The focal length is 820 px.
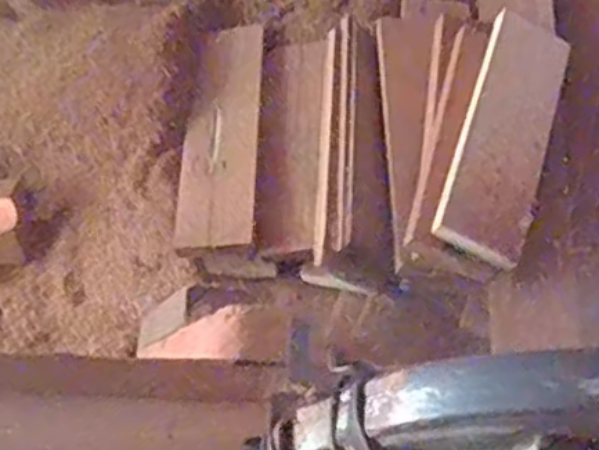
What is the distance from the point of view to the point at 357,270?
3.671ft

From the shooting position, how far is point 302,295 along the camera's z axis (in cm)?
118.6

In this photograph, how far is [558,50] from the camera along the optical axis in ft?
3.952

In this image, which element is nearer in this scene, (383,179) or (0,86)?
(383,179)

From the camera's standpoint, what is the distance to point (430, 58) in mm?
1214

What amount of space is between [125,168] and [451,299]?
1.790 ft

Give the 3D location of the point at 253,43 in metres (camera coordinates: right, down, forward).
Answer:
(-0.074, -0.297, 1.362)

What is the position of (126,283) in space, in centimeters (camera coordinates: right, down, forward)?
(-26.1, 8.8, 124.7)

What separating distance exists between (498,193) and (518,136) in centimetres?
10.1

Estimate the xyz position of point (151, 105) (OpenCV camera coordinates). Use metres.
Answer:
(-0.231, -0.186, 1.303)

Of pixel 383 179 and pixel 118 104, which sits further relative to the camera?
pixel 118 104

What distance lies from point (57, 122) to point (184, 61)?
23.1cm

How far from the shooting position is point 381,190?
3.763 feet

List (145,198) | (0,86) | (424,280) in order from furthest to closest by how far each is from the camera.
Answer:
1. (0,86)
2. (145,198)
3. (424,280)

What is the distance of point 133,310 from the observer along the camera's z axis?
124.0cm

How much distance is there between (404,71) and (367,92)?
0.068 metres

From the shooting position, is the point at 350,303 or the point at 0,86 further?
the point at 0,86

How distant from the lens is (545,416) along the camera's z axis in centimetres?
32.0

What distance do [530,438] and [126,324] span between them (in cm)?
98.0

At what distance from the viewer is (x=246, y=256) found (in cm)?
118.1

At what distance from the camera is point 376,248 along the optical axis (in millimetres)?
1106

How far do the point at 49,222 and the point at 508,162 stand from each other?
2.354 feet

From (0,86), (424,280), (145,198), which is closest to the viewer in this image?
(424,280)
